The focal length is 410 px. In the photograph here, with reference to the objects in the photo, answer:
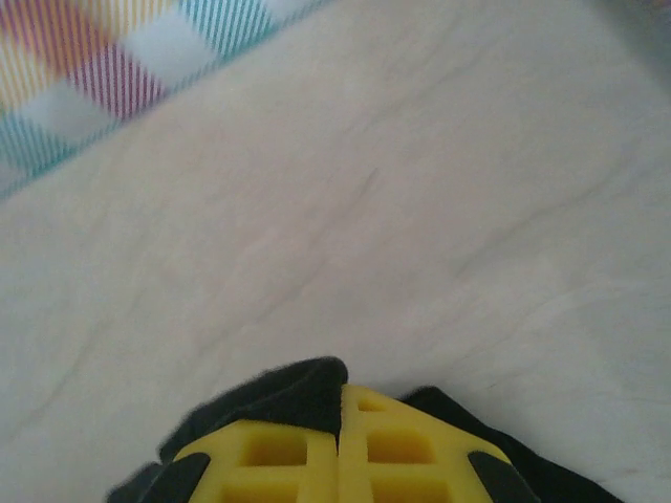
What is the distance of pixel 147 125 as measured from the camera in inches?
21.46

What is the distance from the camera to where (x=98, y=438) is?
41.8 cm

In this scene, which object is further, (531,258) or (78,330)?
(78,330)

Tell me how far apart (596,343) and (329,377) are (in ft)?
0.90

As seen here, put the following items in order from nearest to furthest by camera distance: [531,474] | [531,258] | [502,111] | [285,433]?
[285,433] < [531,474] < [531,258] < [502,111]

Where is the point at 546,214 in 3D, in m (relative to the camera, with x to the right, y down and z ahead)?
(0.173, -0.031, 0.327)

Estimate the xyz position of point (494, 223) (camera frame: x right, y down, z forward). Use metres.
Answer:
(0.136, -0.024, 0.340)

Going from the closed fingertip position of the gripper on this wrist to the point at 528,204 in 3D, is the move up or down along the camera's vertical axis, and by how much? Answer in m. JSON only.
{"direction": "up", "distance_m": 0.074}

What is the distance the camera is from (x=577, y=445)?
10.80 inches

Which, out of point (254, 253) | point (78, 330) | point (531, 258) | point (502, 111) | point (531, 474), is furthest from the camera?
point (78, 330)

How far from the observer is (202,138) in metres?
0.50

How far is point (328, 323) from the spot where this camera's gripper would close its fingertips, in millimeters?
275

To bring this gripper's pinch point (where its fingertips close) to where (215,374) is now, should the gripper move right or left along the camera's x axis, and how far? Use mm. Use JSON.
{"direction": "left", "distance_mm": 111}

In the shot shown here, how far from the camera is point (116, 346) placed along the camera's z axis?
1.466ft

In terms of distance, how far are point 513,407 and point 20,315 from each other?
1.886 feet

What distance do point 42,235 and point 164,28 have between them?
0.32 meters

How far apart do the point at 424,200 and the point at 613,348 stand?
7.15 inches

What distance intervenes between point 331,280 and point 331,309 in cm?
2.7

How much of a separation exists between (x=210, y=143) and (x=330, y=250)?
220mm

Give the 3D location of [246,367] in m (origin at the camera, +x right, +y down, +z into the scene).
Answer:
(-0.078, 0.106, 0.382)

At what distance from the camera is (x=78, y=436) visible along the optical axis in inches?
16.87

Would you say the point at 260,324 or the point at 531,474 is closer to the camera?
the point at 531,474

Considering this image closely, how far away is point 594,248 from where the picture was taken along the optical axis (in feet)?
1.01

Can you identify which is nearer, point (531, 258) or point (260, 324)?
point (531, 258)

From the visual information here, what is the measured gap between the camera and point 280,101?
47.1 cm

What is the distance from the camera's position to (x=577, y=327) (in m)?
0.30

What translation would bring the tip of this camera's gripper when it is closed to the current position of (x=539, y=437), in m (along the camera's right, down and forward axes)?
(0.144, 0.093, 0.191)
